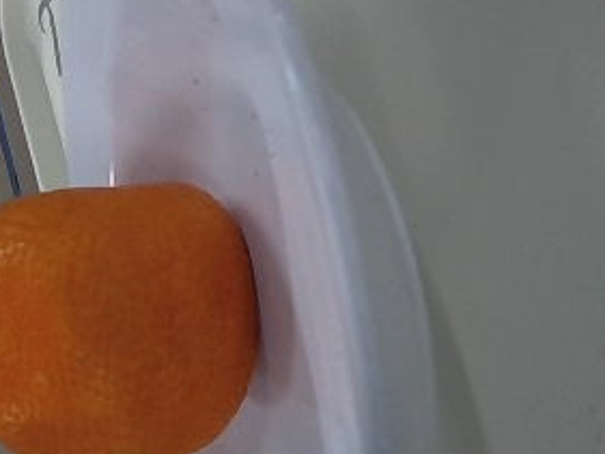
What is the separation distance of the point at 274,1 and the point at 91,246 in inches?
3.22

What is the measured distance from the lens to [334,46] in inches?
9.60

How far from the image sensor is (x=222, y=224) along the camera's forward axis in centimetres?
24.2

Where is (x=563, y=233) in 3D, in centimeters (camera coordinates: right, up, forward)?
(5.1, -0.1, 19.9)

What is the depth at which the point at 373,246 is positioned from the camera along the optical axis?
0.728 feet

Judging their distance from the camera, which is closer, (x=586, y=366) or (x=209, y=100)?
(x=586, y=366)

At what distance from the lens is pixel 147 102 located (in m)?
0.267

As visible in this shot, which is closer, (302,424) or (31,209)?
(302,424)

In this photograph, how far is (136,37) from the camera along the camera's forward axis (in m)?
0.263

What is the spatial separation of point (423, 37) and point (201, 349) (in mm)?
87

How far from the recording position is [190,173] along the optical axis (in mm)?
257

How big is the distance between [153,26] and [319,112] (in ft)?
0.349

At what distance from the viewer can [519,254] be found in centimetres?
21.0

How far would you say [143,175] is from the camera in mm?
282

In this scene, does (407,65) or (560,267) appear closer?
(560,267)

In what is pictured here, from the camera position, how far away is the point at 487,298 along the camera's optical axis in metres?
0.220

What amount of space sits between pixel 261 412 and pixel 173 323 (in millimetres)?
31

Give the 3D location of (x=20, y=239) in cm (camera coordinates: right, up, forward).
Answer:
(-6.6, -0.3, 23.3)

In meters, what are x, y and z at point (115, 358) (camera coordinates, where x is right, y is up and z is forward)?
(-0.043, -0.030, 0.231)

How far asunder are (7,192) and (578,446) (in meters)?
0.326

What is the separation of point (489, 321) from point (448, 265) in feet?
0.052
